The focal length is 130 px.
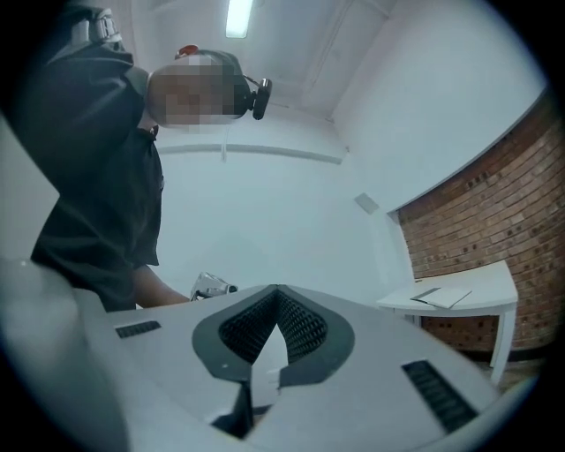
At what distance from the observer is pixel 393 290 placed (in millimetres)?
846

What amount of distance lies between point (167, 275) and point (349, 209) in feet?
4.849

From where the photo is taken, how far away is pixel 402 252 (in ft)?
3.097

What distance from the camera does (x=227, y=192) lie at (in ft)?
3.021

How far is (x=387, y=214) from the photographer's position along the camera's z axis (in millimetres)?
1059

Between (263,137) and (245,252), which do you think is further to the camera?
(263,137)

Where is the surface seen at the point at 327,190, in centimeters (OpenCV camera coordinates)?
(42.7, -29.5, 117.8)

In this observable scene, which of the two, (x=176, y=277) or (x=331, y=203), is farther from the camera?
(x=331, y=203)

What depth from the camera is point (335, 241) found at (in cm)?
99.0

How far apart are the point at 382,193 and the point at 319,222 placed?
0.709 m

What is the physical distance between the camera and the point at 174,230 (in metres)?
0.728

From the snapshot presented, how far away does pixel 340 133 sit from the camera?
155.5 cm

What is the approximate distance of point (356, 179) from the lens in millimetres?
1218

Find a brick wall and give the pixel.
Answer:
(495,203)

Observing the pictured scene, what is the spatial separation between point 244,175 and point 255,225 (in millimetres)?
433

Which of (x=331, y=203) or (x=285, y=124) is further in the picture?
(x=285, y=124)

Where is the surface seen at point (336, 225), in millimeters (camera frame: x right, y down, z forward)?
(452, 28, 1050)

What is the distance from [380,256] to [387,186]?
64.1cm
